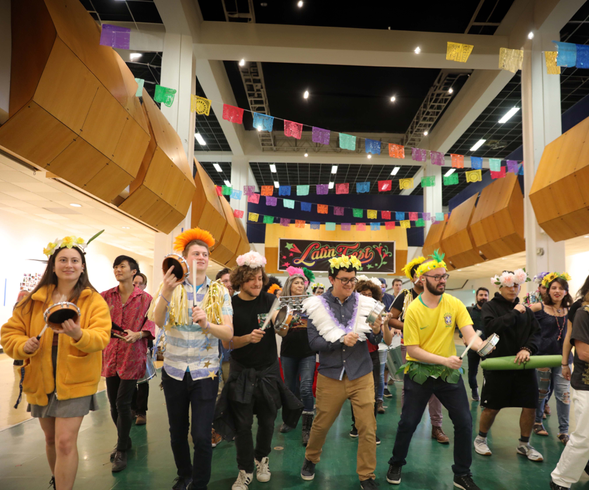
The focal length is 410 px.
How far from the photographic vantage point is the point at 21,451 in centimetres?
372

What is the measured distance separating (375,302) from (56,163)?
402 centimetres

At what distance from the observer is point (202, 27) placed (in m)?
9.94

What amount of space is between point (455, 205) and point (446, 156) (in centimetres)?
333

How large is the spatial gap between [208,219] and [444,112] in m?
9.59

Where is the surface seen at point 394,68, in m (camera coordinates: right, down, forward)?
(2.96, -5.23, 12.23)

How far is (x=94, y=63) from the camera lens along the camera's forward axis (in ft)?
16.1

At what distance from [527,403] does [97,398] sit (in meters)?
5.45

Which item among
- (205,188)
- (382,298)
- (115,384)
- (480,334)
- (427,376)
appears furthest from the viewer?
(205,188)

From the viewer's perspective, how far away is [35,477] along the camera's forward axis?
3145 mm

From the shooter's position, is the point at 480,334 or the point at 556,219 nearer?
the point at 480,334

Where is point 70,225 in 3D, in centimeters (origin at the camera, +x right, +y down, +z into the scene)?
(-532, -47, 979)

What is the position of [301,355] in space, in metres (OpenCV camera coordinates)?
(0.07, 1.16, 4.32)

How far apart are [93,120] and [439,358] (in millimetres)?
4665

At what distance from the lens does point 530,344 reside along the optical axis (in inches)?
145

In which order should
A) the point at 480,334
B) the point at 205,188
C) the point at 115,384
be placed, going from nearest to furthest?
the point at 115,384
the point at 480,334
the point at 205,188

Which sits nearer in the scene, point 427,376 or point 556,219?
point 427,376

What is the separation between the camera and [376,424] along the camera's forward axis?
14.3 feet

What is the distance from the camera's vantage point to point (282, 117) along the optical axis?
1541 centimetres

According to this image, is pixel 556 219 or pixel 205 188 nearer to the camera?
pixel 556 219

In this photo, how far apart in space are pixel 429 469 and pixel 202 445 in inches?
78.2

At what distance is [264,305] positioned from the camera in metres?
3.31

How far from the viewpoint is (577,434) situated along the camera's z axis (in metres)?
2.78
